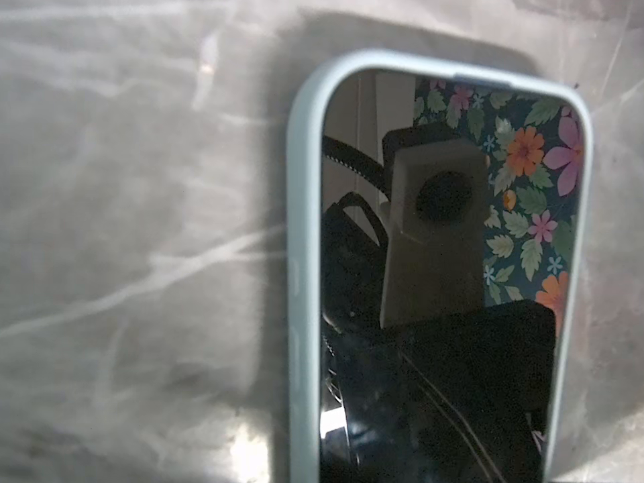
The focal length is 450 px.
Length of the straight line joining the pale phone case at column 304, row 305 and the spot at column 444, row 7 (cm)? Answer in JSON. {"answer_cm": 7}
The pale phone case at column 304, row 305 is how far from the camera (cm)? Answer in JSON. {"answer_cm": 8}
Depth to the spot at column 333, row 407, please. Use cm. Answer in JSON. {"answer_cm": 9}
